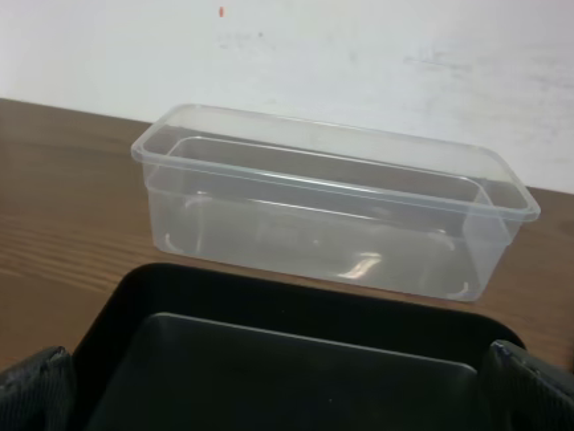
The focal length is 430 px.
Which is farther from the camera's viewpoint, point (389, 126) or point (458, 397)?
point (389, 126)

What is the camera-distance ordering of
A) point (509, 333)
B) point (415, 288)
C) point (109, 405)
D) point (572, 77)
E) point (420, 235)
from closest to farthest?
point (109, 405) → point (509, 333) → point (420, 235) → point (415, 288) → point (572, 77)

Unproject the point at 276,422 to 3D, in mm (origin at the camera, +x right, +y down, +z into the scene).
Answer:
(-6, 124, 258)

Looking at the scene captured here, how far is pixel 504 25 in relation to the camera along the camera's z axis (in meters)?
0.51

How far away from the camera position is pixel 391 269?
1.184 ft

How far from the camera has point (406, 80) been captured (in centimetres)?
55.3

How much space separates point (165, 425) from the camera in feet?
0.81

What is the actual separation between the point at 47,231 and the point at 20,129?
0.26 meters

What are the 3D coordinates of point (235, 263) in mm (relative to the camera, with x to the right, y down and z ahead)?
(-45, 42, 377)

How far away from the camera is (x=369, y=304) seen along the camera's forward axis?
11.98 inches

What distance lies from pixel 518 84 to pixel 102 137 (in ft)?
1.78

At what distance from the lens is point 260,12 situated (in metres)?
0.54

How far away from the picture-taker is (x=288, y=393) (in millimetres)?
276

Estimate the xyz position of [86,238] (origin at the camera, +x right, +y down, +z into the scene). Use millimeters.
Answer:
(-183, 21, 390)

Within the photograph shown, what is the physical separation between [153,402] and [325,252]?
0.17m

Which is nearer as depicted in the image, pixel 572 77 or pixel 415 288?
pixel 415 288

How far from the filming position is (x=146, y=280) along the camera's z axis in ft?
1.00

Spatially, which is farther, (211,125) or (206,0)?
(206,0)

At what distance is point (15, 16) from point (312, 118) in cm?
44.0

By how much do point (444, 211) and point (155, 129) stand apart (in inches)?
9.89

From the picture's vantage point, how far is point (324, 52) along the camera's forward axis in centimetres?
55.1

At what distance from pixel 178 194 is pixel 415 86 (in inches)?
14.34

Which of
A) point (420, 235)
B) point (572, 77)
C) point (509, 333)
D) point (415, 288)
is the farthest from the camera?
point (572, 77)
